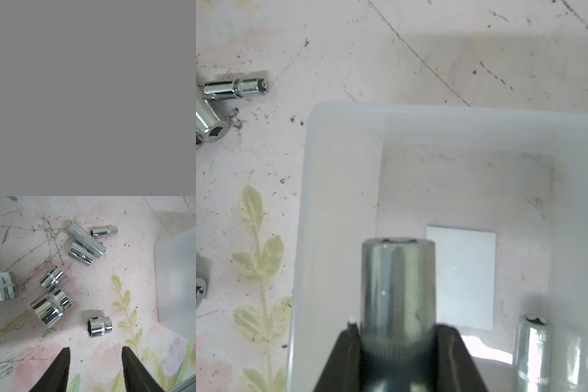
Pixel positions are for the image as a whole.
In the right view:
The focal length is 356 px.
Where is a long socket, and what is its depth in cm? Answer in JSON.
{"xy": [399, 274], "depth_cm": 8.2}
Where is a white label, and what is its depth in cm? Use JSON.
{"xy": [462, 270], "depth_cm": 18.4}
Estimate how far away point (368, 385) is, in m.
0.081
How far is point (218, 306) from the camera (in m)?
0.220
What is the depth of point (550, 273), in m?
0.174
